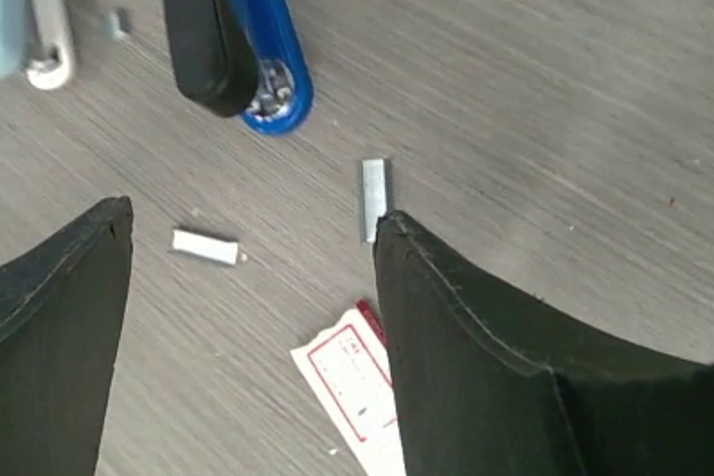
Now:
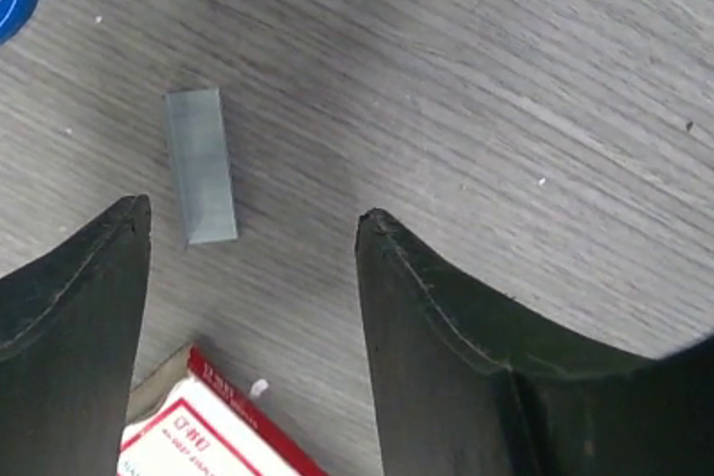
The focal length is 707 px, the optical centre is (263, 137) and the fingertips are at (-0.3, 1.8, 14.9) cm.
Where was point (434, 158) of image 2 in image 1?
[503, 206]
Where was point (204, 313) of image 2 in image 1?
[369, 281]
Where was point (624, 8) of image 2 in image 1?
[621, 126]
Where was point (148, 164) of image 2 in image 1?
[350, 195]
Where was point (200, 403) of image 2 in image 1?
[360, 328]
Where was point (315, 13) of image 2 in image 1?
[439, 123]
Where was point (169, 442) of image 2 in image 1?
[341, 348]
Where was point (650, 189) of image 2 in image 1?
[648, 241]
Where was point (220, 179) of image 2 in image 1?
[380, 207]
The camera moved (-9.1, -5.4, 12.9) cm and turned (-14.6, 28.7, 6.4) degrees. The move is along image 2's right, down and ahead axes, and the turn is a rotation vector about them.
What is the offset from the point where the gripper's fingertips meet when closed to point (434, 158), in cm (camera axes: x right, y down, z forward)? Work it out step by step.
Same point in image 1: (503, 206)
Lens distortion: small
With the camera's turn undone = (503, 206) rotated by (14.6, -28.7, -6.4) degrees = (134, 15)
Shift in x = 134 − 434 = -300 px
Pixels from centre = 134 − 263 = -129 px
Depth = (focal length × move right − pixels from centre × move ahead) / shift = (707 × (-9.1) − (-129) × 12.9) / (-300) = (-6433.7 − (-1664.1)) / (-300) = -4769.6 / (-300) = 15.9 cm
Right of the camera = (x − centre x) × depth / focal length = (434 − 263) × 15.9 / 707 = 3.8 cm
Down from the camera = (y − centre y) × depth / focal length = (158 − 137) × 15.9 / 707 = 0.5 cm
From the fingertips = (right, down, depth) − fingertips = (3.8, 0.5, 15.9) − (-0.3, 1.8, 14.9) = (4.1, -1.3, 1.0) cm
If I closed now, would that point be between the fingertips? no
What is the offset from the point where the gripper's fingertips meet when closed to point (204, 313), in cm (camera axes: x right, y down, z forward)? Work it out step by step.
Same point in image 1: (369, 281)
Lens distortion: small
With the camera's turn undone = (369, 281) rotated by (14.6, -28.7, -6.4) degrees = (9, 106)
Shift in y = 106 − 313 = -207 px
Pixels from centre = 106 − 137 = -31 px
Depth = (focal length × move down − pixels from centre × move ahead) / shift = (707 × (-5.4) − (-31) × 12.9) / (-207) = (-3817.8 − (-399.9)) / (-207) = -3417.9 / (-207) = 16.5 cm
Right of the camera = (x − centre x) × depth / focal length = (204 − 263) × 16.5 / 707 = -1.4 cm
Down from the camera = (y − centre y) × depth / focal length = (313 − 137) × 16.5 / 707 = 4.1 cm
From the fingertips = (right, down, depth) − fingertips = (-1.4, 4.1, 16.5) − (-0.3, 1.8, 14.9) = (-1.1, 2.3, 1.6) cm
If I closed now, would that point be between the fingertips? no
